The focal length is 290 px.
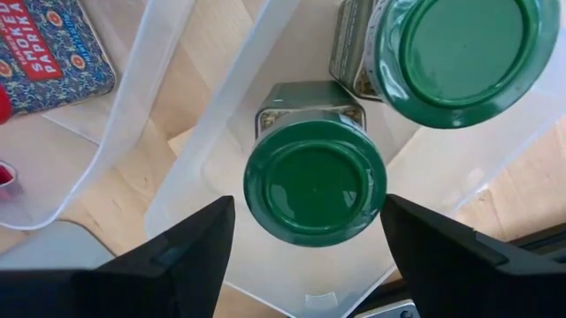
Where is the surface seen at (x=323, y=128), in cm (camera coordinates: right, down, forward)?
(1.2, -0.9, 8.7)

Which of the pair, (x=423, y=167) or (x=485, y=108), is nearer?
(x=485, y=108)

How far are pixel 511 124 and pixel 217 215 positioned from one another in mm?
204

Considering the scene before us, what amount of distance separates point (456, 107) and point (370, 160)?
0.028m

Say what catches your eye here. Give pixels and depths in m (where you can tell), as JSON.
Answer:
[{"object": "green-lidded jar", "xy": [315, 180], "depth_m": 0.092}, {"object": "clear tub", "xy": [212, 177]}]

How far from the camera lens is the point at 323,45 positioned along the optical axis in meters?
0.179

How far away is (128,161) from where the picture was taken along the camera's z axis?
0.720 ft

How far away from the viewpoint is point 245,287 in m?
0.257

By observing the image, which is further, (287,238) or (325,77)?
(325,77)

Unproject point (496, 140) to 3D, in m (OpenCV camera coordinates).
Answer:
(0.145, -0.011, 0.192)

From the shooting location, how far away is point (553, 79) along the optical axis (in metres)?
0.176

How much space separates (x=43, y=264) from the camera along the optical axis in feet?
0.761

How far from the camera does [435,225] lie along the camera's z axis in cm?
7.6

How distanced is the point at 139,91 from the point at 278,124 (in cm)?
14.5

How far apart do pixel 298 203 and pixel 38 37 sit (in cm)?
15.7

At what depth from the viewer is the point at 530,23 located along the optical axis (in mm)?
71

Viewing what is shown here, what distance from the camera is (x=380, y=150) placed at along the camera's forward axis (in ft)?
0.659

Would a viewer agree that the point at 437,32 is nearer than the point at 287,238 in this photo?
Yes
